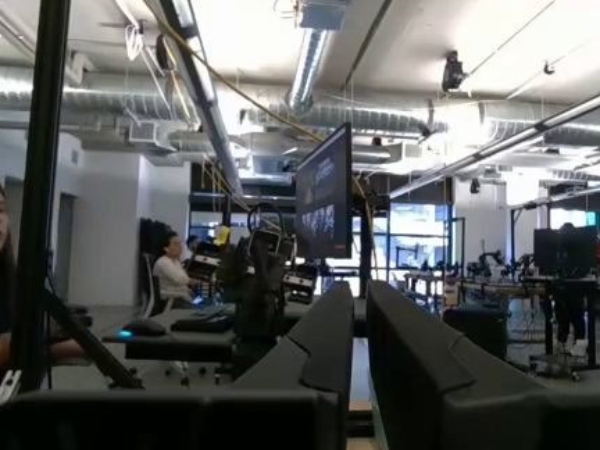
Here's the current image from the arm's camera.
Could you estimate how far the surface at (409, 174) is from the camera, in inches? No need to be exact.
About 211 inches.
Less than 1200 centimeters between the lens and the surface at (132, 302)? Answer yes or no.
Yes.
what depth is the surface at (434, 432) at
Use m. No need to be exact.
About 0.07 meters.
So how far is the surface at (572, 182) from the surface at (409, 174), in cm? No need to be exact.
About 191 centimeters.
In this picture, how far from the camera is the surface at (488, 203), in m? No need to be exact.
About 5.15 meters.
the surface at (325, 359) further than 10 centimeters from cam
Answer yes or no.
No.
